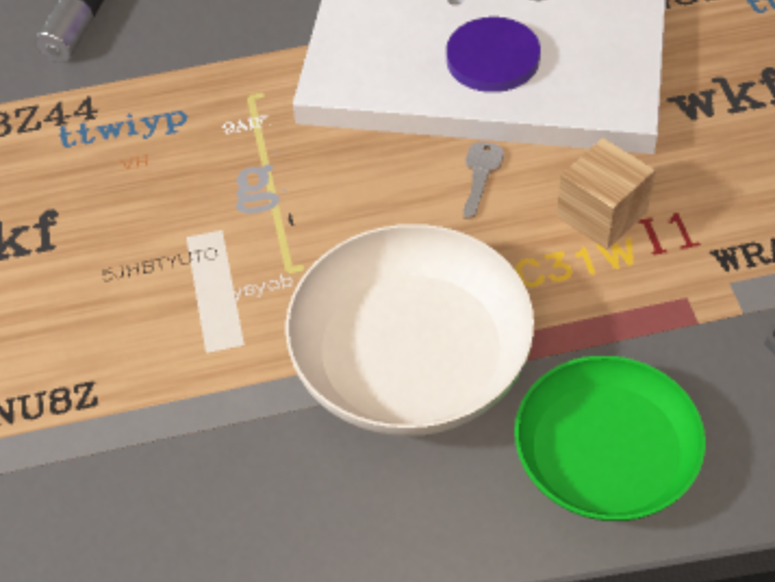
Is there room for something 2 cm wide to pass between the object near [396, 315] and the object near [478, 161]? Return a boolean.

True

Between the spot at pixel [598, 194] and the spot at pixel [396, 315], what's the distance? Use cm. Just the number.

11

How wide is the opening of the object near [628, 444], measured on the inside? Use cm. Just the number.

8

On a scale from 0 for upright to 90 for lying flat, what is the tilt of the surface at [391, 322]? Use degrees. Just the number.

90

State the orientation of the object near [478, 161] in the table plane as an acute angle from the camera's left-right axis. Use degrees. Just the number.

74

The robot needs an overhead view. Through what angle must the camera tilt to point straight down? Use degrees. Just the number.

37

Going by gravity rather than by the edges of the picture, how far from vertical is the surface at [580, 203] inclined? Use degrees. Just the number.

1

